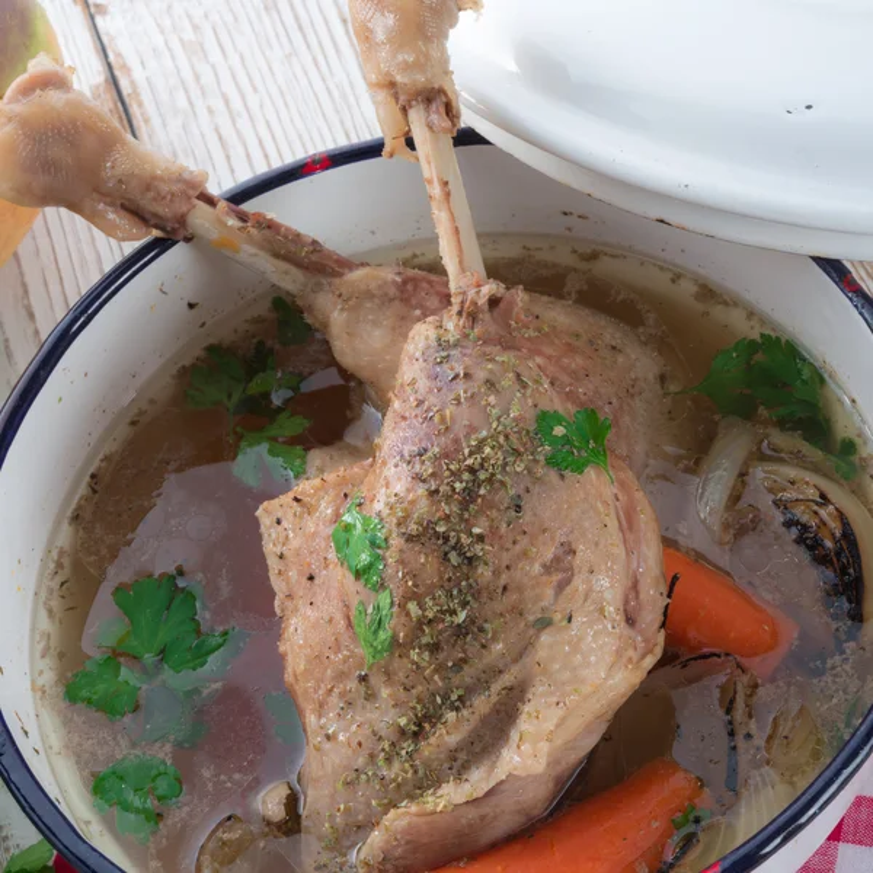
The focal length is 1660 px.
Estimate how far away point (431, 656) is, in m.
0.39
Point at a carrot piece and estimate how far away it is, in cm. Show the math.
Location: (722, 616)
Opposite edges: (664, 569), (783, 656)
Span in pixels = sqrt((783 - 664)^2 + (656 - 569)^2) = 147 px
Physical span: about 3.8 cm
Depth = focal length * physical span / span in pixels = 1660 * 3.8 / 147 = 42.9 cm
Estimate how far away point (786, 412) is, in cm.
45.1
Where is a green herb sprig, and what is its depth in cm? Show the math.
Location: (776, 393)
Opposite edges: (719, 352), (857, 450)
Span in pixels = sqrt((857 - 719)^2 + (450 - 352)^2) = 169 px
Physical span: about 4.6 cm
Depth = focal length * physical span / span in pixels = 1660 * 4.6 / 169 = 45.2 cm
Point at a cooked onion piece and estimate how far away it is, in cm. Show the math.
Location: (723, 473)
Opposite edges: (710, 534), (736, 418)
Span in pixels = sqrt((736 - 710)^2 + (534 - 418)^2) = 119 px
Physical span: about 3.2 cm
Depth = focal length * physical span / span in pixels = 1660 * 3.2 / 119 = 44.6 cm
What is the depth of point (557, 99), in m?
0.40
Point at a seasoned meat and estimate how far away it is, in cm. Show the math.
Location: (473, 588)
Opposite edges: (386, 867), (560, 304)
Span in pixels = sqrt((560 - 386)^2 + (867 - 304)^2) = 589 px
Physical span: about 13.9 cm
Depth = focal length * physical span / span in pixels = 1660 * 13.9 / 589 = 39.2 cm
